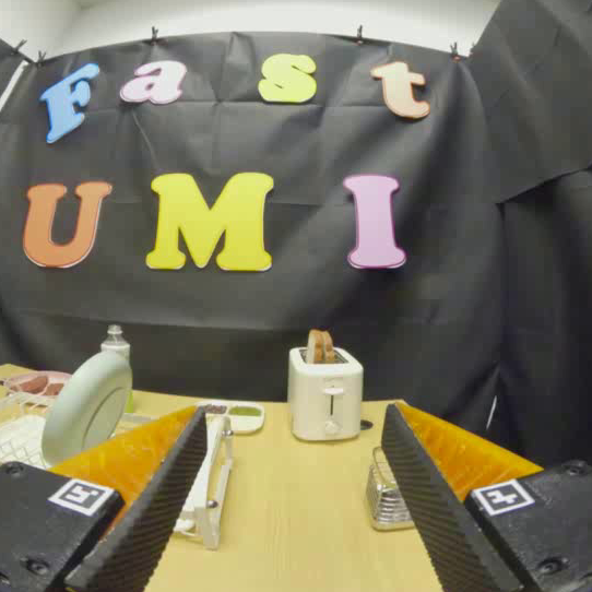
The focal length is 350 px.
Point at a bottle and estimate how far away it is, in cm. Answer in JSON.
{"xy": [117, 343], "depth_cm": 65.0}
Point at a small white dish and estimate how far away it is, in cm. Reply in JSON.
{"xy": [244, 415], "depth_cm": 66.0}
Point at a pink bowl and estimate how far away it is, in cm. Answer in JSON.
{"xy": [37, 381], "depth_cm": 62.4}
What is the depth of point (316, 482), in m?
0.417
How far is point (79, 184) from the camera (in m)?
0.890
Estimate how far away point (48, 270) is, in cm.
84.5
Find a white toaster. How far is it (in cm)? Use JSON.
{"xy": [326, 393], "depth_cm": 56.8}
